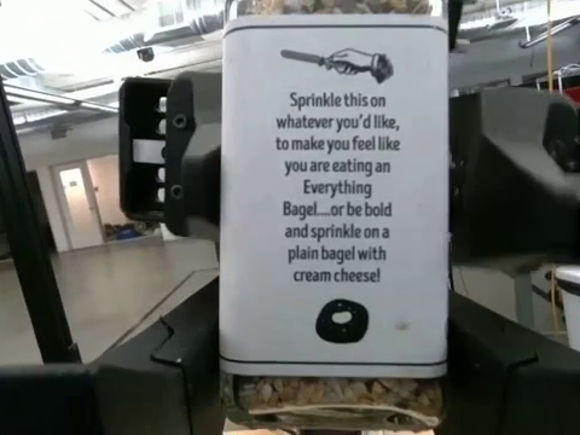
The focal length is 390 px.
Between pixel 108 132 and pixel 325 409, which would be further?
pixel 108 132

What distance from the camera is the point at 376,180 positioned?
0.07 meters

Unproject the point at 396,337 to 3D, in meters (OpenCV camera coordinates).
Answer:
(0.019, 0.022, 0.071)

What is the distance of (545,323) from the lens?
2467 millimetres

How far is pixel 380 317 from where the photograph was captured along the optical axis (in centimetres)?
7.1

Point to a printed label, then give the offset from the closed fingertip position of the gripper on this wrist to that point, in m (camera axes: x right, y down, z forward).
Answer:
(335, 195), offset (0.001, -0.023, -0.039)

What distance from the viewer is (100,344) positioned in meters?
3.16

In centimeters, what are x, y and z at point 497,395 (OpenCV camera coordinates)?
(3.3, 2.8, 6.2)

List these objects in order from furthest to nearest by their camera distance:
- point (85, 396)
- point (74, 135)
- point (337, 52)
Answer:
point (74, 135) > point (337, 52) > point (85, 396)

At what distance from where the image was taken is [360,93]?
7.0 centimetres

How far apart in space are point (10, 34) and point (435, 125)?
4.58 metres

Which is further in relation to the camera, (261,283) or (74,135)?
(74,135)

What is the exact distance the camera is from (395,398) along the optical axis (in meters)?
0.07

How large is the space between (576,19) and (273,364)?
5772 mm

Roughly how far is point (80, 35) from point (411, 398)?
14.773 ft

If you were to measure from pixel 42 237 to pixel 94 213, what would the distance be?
16.188 feet

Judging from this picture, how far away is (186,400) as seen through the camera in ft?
0.20

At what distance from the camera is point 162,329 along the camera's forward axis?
0.227 ft
